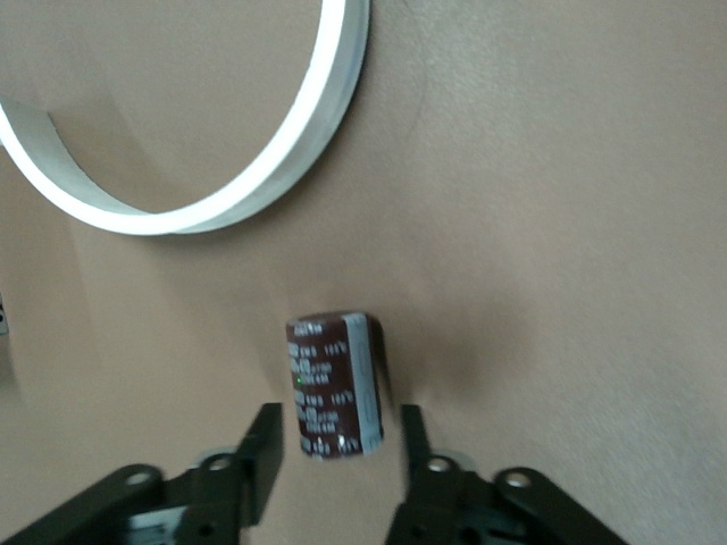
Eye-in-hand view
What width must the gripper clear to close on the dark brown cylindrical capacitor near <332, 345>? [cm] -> Something like 2.7 cm.
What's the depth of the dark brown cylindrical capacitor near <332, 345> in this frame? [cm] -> Looks like 14.3 cm.
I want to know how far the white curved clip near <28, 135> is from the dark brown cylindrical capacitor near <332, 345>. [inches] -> I'd say 6.2 in.
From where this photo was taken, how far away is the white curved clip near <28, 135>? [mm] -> Roughly 182 mm.
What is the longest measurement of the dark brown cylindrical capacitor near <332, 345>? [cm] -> About 4.7 cm, I think.
